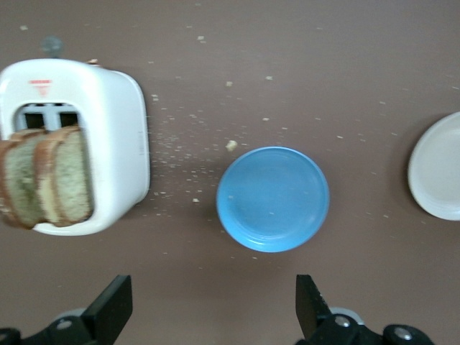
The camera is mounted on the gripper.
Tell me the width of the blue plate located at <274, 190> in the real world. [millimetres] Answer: roughly 200 millimetres
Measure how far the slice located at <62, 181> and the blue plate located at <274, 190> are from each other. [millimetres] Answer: Close to 336 millimetres.
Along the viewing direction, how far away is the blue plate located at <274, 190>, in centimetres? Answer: Maybe 51.2 centimetres.
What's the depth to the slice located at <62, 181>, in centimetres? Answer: It's 30.4 centimetres away.
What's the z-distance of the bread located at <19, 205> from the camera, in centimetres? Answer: 29.7 centimetres.
